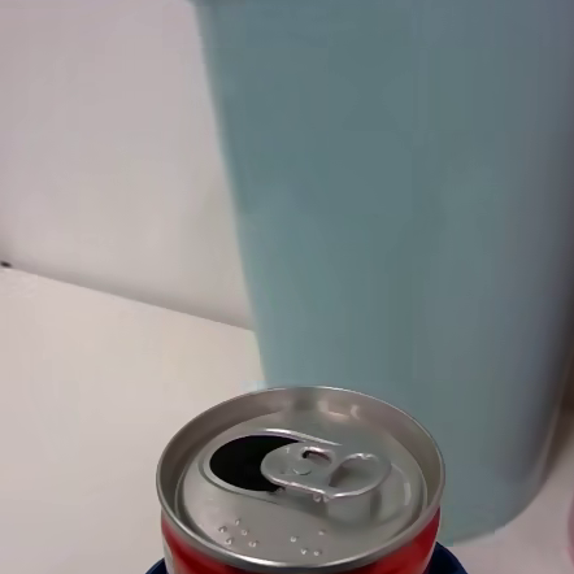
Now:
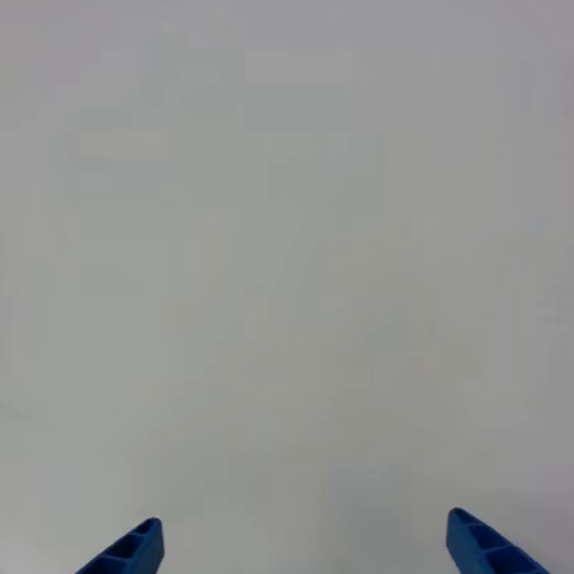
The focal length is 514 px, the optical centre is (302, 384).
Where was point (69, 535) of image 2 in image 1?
[116, 110]
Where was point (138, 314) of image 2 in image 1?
out of view
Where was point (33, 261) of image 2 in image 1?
out of view
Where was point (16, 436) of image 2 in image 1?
out of view
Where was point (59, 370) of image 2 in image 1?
out of view
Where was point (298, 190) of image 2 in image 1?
out of view
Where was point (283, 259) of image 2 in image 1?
out of view
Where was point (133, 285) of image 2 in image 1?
out of view
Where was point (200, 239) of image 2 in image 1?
out of view
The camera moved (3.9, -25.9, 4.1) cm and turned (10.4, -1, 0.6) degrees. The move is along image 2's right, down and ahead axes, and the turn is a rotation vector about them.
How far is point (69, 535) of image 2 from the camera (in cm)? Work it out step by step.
In image 1: (116, 110)
Lens distortion: small
With the camera's turn undone = (116, 110) rotated by (-10.4, 1, -0.6) degrees = (137, 223)
Parallax in y = 223 - 535 = -312 px
Pixels from centre = 223 - 384 = -161 px
Depth = (focal length * move down - pixels from centre * move ahead) / parallax = (514 * (-25.9) - (-161) * 4.1) / (-312) = (-13312.6 - (-660.1)) / (-312) = -12652.5 / (-312) = 40.6 cm
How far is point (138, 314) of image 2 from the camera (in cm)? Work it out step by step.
In image 1: out of view, so can't triangulate
Estimated depth ~ 24.0 cm
